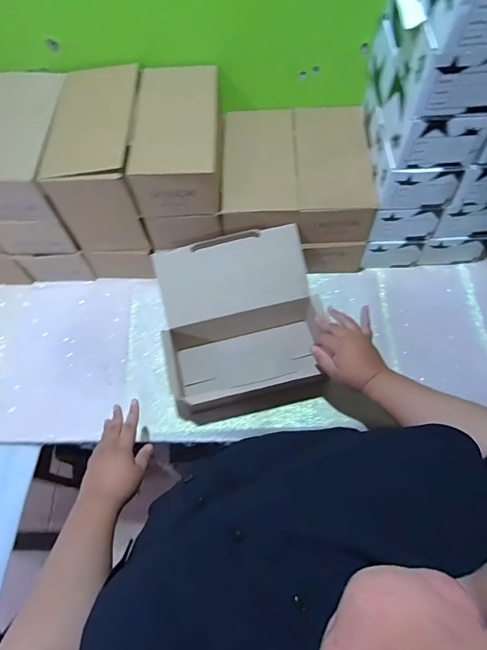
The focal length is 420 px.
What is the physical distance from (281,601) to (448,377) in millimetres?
701

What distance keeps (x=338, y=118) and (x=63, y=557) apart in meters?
0.871

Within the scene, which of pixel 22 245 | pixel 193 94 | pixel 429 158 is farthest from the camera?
pixel 22 245

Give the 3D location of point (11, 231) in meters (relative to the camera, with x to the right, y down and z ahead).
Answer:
(-0.442, -0.179, 0.793)

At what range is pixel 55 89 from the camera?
2.434ft

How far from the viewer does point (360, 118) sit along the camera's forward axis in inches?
32.62

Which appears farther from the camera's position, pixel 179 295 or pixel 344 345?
pixel 179 295

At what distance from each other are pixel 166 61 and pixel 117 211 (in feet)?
1.019

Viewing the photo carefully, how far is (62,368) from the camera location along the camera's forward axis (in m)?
0.835

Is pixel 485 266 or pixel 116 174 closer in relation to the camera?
pixel 116 174

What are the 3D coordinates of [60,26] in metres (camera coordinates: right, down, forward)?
(-0.320, -0.522, 0.727)

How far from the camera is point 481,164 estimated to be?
0.665 meters

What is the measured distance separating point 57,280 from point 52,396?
0.308m

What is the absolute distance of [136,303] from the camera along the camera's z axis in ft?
2.878

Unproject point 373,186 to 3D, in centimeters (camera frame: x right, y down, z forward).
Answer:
(23.3, -24.9, 74.8)

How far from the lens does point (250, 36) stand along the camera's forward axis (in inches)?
30.13

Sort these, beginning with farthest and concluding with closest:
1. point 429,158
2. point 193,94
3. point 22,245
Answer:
1. point 22,245
2. point 193,94
3. point 429,158

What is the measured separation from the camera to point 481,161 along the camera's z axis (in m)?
0.664

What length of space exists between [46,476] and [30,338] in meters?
0.634

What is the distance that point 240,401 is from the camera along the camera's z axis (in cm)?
77.7

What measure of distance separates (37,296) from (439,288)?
87.1 cm

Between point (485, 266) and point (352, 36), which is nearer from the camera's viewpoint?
point (352, 36)

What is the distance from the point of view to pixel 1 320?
0.874 m
